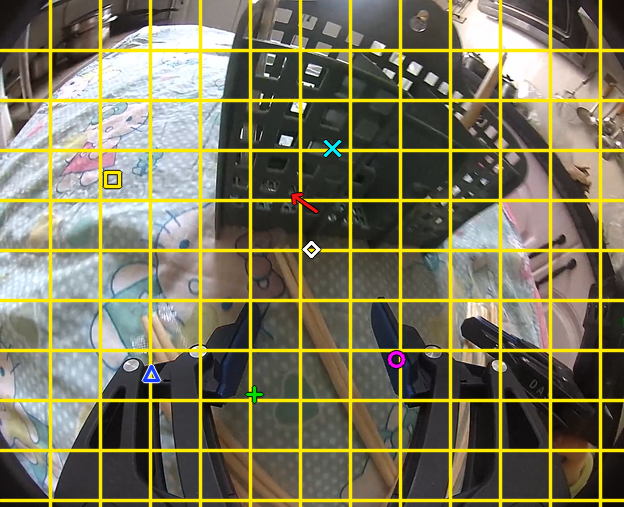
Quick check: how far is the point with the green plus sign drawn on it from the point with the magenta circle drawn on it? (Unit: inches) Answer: 2.7 inches.
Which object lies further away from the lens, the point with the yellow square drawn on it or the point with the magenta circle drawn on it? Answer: The point with the yellow square drawn on it.
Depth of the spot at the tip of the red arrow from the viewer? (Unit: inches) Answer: 4.7 inches.
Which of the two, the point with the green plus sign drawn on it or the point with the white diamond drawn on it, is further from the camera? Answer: The point with the white diamond drawn on it.
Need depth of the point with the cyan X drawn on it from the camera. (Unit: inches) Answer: 3.7 inches.
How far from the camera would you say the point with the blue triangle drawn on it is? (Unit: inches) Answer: 2.4 inches.
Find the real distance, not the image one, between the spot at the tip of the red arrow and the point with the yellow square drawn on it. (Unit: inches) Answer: 5.0 inches.
